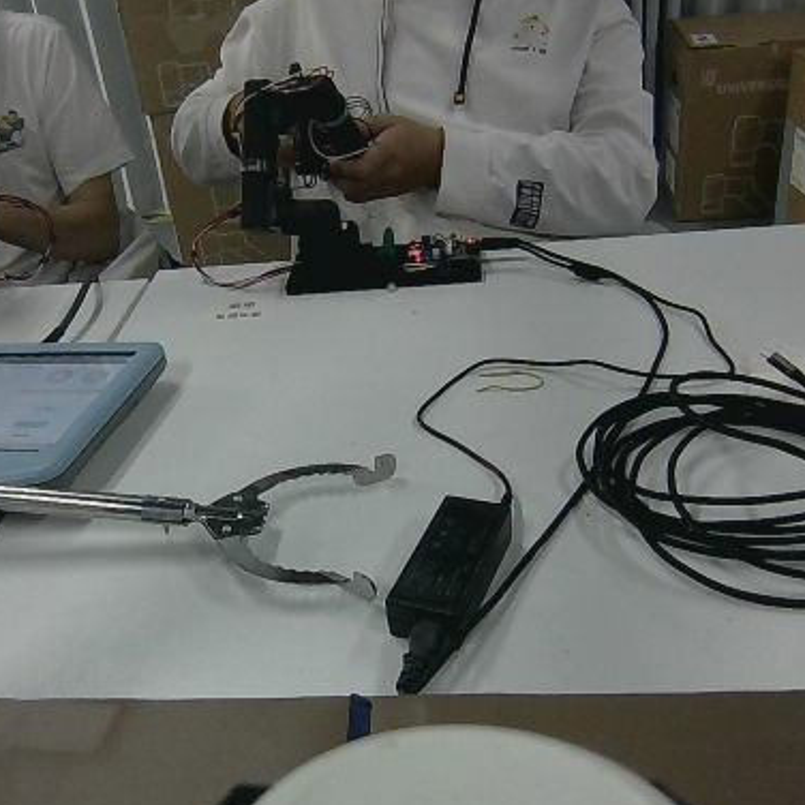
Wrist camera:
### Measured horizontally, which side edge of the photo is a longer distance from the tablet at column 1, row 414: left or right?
right

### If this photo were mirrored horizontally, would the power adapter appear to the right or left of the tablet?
left

